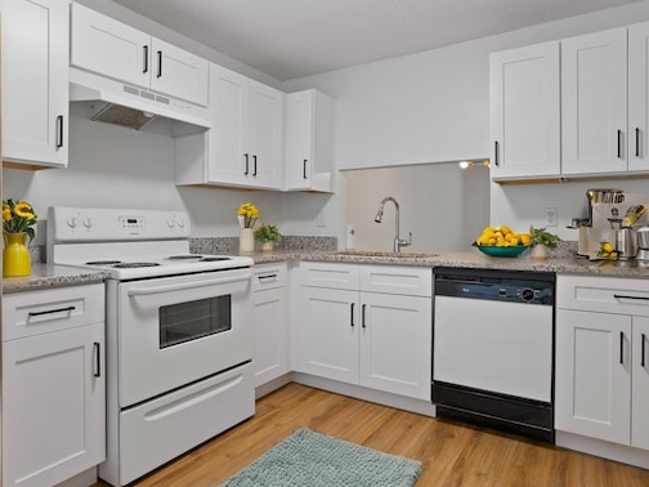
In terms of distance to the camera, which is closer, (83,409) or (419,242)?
(83,409)

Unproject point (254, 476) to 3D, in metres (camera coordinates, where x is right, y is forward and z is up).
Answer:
(-0.32, 1.98, -1.06)

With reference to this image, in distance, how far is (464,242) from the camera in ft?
10.0

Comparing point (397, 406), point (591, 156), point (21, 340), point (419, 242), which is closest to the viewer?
point (21, 340)

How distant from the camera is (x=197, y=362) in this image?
224cm

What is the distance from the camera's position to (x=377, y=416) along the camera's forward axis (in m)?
2.61

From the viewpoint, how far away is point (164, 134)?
2938 millimetres

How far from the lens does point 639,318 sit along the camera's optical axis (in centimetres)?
190

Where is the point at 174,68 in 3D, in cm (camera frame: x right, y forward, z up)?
(-89, 260, 105)

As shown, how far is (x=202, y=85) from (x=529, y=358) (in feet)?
8.34

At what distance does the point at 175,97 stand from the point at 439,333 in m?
2.12

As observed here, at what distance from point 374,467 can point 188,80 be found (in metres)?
2.42

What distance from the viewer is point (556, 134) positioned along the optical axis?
2.38 meters

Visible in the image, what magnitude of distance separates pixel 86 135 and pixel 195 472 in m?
1.89

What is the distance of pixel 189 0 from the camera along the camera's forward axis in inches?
101

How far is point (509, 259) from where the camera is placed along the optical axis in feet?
8.32

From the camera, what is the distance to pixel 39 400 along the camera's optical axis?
1728 millimetres

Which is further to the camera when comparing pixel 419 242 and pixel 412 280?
pixel 419 242

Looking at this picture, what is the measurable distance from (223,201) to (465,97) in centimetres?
199

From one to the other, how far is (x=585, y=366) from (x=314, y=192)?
2408 mm

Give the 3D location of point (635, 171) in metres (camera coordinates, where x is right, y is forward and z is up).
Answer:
(1.68, 2.18, 0.39)

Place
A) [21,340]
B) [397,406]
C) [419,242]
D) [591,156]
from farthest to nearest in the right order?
[419,242] > [397,406] > [591,156] > [21,340]

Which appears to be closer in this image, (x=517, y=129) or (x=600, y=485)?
(x=600, y=485)
